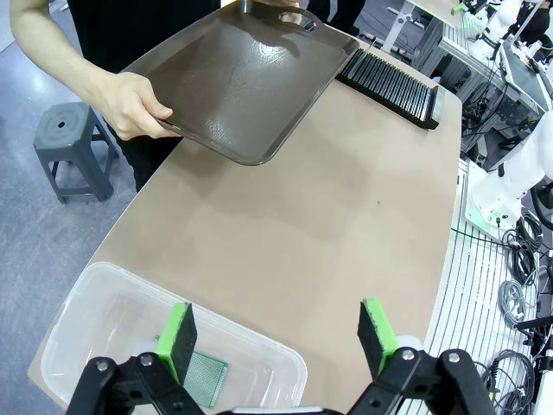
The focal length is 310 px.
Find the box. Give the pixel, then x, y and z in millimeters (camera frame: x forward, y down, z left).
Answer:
[95,298], at (392, 128, 266)

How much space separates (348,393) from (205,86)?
54.6 cm

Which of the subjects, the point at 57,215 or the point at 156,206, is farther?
the point at 57,215

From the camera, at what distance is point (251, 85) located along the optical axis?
469 millimetres

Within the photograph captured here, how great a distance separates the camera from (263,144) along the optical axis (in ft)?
1.36

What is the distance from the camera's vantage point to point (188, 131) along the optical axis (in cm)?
39.6

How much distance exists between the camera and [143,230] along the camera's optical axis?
498 mm

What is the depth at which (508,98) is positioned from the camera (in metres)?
1.40

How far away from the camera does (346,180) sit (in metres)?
0.62

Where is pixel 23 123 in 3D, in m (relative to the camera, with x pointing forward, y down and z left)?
(1.461, -0.562, 1.618)

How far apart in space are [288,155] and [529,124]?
2.63 m

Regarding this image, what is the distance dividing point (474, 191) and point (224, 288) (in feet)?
2.65

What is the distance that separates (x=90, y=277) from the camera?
1.179 feet

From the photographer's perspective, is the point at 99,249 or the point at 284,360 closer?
the point at 284,360

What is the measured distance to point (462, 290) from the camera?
0.72m

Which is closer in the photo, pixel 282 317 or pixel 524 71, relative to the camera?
pixel 282 317

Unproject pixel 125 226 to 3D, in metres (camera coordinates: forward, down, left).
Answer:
(0.494, 0.026, 0.260)

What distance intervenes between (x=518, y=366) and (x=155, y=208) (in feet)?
3.43

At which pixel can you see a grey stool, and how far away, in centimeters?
(73, 143), 103.2 centimeters
